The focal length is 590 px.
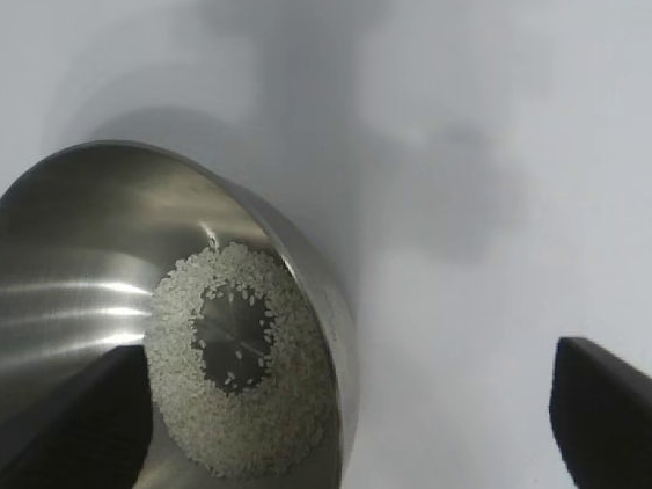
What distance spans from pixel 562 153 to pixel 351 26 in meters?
0.12

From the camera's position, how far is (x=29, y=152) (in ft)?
1.18

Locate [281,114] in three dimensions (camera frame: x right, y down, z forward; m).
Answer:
(-0.022, -0.066, 0.298)

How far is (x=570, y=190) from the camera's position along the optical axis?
0.814 feet

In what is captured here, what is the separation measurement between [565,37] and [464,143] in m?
0.06

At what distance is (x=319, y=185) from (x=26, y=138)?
0.19m

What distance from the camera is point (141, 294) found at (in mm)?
303

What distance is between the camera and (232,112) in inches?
12.14

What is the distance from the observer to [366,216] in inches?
11.09

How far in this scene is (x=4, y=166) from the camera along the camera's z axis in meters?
0.37

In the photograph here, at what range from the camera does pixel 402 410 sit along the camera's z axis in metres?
0.28

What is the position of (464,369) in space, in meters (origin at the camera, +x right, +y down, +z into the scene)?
(0.062, 0.056, 0.266)

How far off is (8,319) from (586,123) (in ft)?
0.84

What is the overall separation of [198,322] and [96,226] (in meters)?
0.07

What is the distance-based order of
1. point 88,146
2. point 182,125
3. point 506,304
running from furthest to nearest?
point 182,125 > point 506,304 > point 88,146

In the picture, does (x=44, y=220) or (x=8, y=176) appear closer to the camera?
(x=44, y=220)

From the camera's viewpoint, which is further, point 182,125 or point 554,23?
point 182,125

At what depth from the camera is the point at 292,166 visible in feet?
0.97

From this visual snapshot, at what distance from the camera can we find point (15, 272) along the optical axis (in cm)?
25.5

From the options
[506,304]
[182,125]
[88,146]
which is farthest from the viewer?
[182,125]

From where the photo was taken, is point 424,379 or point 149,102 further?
point 149,102

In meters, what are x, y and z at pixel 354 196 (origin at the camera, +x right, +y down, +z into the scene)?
(0.014, -0.023, 0.284)
